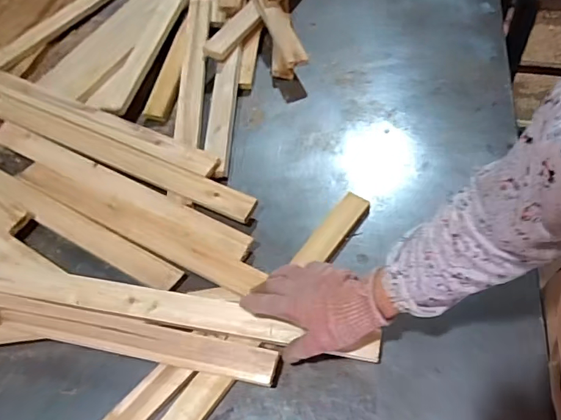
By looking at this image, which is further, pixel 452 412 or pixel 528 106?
pixel 528 106

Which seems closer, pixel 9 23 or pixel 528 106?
pixel 9 23

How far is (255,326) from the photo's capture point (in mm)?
585

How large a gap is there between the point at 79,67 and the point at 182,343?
59.9 centimetres

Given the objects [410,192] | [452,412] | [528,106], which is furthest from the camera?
[528,106]

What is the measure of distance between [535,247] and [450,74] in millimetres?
581

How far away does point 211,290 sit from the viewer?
63.8 centimetres

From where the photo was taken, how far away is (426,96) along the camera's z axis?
82.5 centimetres

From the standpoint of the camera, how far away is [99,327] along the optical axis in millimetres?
607

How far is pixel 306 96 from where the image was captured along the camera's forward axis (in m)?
0.85

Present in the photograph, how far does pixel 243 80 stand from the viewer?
878 mm

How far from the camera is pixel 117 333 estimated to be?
1.970 ft

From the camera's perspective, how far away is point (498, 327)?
56.0 centimetres

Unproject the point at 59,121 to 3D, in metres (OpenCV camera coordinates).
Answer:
(-0.355, -0.147, 0.834)

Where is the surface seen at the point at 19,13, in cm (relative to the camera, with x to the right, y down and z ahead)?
(-54.5, -42.2, 110.0)

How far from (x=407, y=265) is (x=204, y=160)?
0.40 metres

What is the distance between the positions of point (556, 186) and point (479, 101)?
1.895ft

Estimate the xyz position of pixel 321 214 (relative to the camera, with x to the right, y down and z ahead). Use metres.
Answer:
(0.067, 0.007, 0.705)

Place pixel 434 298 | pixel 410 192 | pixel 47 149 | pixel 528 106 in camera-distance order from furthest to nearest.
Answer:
pixel 528 106, pixel 47 149, pixel 410 192, pixel 434 298

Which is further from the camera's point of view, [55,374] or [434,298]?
[55,374]

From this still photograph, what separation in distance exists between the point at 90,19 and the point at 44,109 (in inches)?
13.25

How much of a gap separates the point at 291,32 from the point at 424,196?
1.352ft

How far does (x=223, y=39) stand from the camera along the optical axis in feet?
2.96
